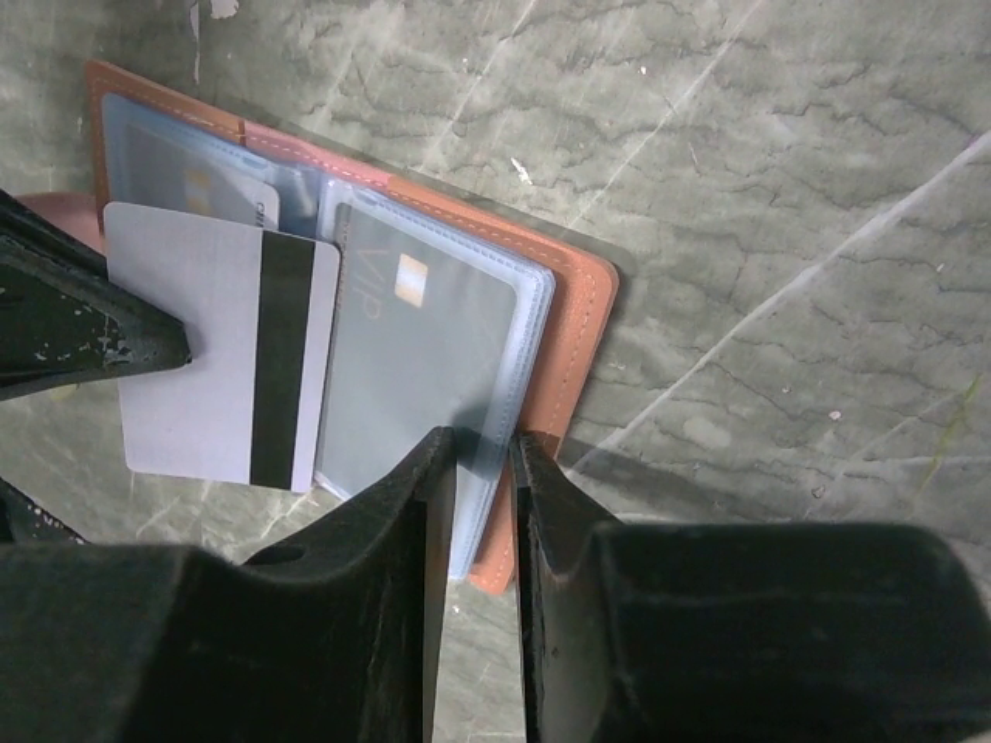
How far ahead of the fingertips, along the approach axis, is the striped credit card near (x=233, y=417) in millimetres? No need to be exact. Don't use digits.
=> seventeen millimetres
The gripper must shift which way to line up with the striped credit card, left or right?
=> left
